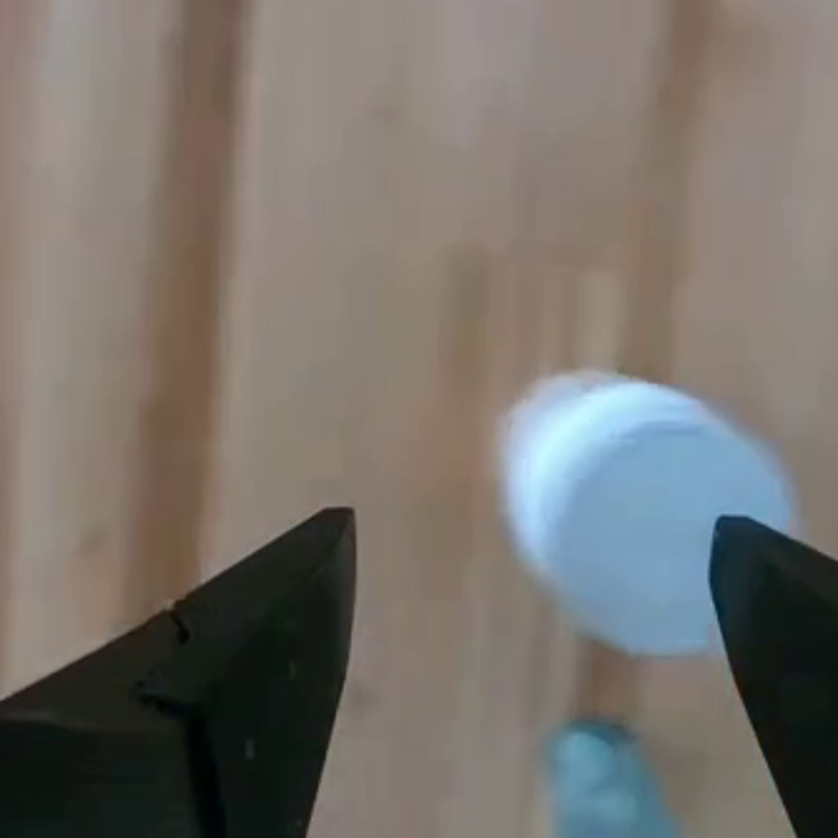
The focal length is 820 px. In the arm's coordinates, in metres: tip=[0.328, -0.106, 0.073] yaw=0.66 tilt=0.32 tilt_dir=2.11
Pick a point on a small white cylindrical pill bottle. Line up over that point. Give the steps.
Small white cylindrical pill bottle: pixel (643, 515)
Where the gripper would land: (526, 522)
Error right in the picture ≈ 0.020 m
Error up in the picture ≈ 0.001 m
Picture right, in the arm's axes = (cos(yaw), sin(yaw)) = (cos(0.66), sin(0.66)) = (0.790, 0.613)
Picture up, in the arm's axes = (-sin(yaw), cos(yaw)) = (-0.613, 0.790)
Move = error right · picture right + error up · picture up = 0.020 · (0.790, 0.613) + 0.001 · (-0.613, 0.790) = (0.015, 0.013) m
New position = tip + move = (0.328, -0.106) + (0.015, 0.013) = (0.343, -0.093) m
Distance to move = √(0.015² + 0.013²) = 0.01985 m
Lined up before moving (within 0.02 m)? 0.01985 < 0.02, so yes
